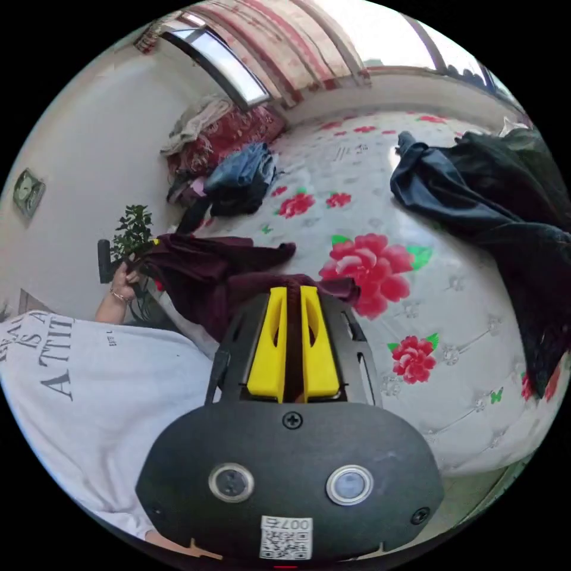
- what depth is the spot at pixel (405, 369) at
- 22 cm
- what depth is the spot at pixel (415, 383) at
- 20 cm
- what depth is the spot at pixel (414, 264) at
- 28 cm
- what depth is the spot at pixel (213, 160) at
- 91 cm
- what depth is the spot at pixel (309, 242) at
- 45 cm
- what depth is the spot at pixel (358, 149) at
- 56 cm
